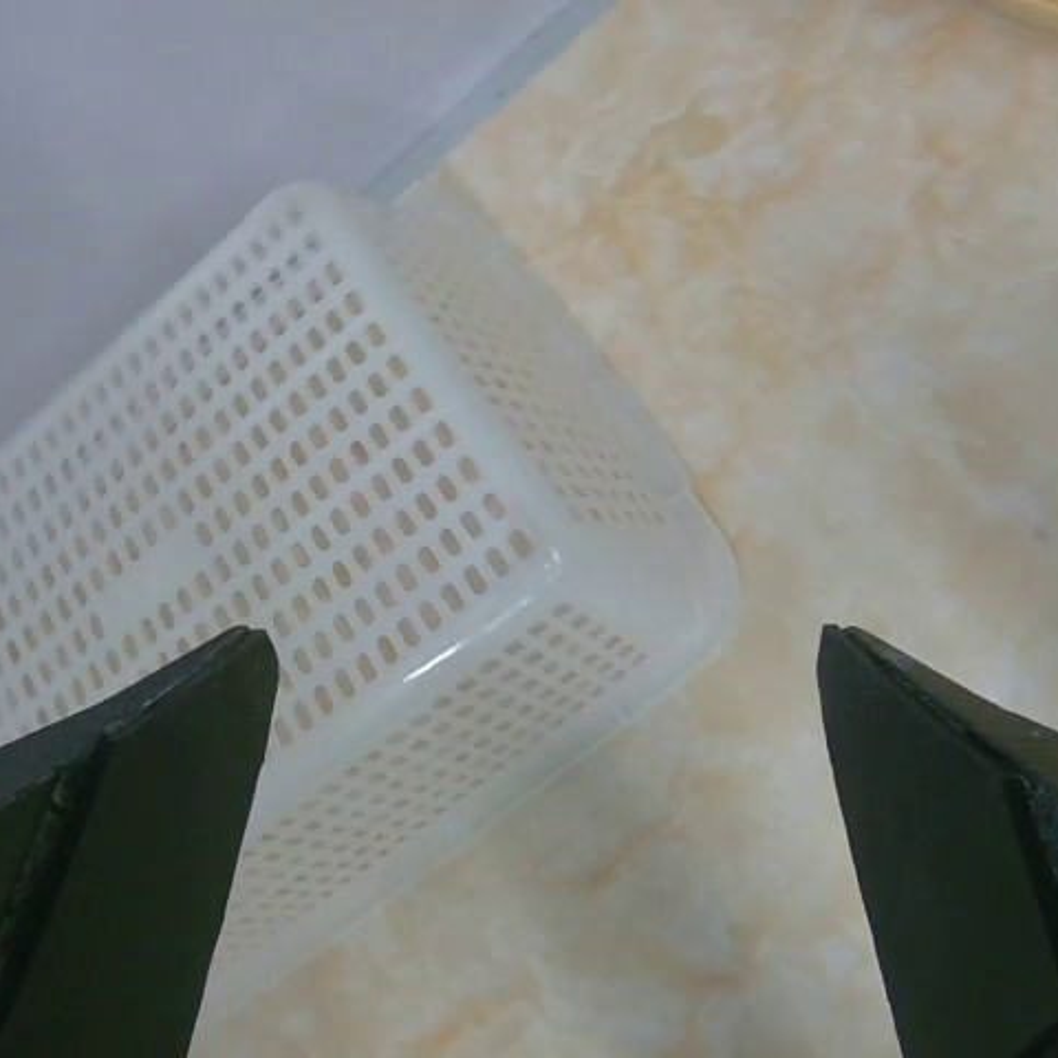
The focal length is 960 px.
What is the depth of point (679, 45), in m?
0.43
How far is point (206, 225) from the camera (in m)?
0.45
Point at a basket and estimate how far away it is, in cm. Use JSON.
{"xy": [353, 463], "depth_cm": 33.0}
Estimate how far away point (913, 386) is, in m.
0.37
